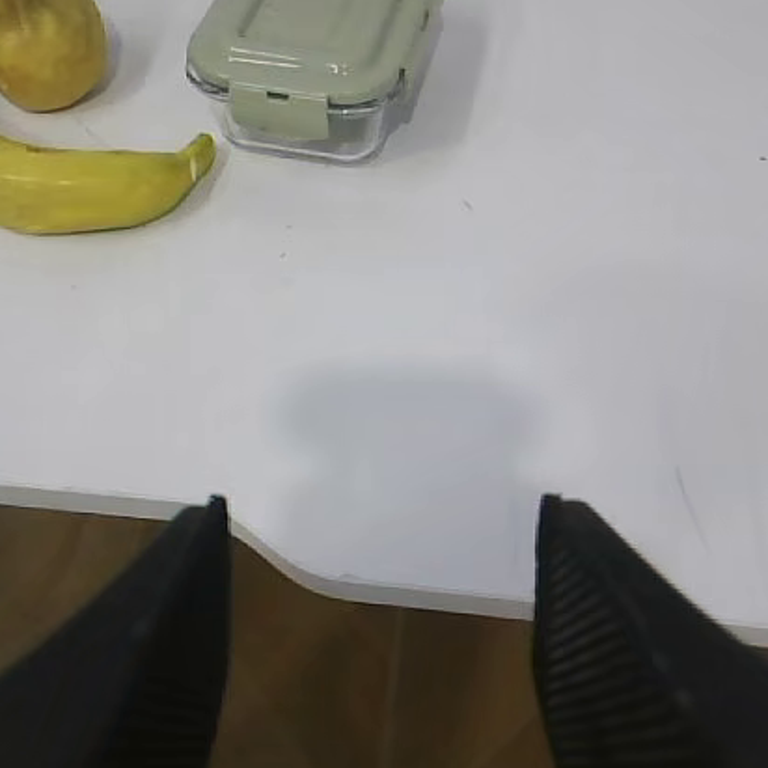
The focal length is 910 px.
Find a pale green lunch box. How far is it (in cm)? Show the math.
Position in the image: (312, 49)
Edges: (189, 59), (427, 59)
Size in pixels = 427 − 189 = 238 px
True size ≈ 11.4 cm
Distance from the camera = focal length × true size ÷ size in pixels = 910 × 11.4 ÷ 238 = 43.6 cm
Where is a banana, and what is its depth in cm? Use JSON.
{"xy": [30, 189], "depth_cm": 40.9}
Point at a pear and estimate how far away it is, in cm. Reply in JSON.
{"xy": [38, 32], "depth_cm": 44.4}
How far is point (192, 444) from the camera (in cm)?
36.7
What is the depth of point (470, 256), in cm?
42.8
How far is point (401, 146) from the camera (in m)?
0.475
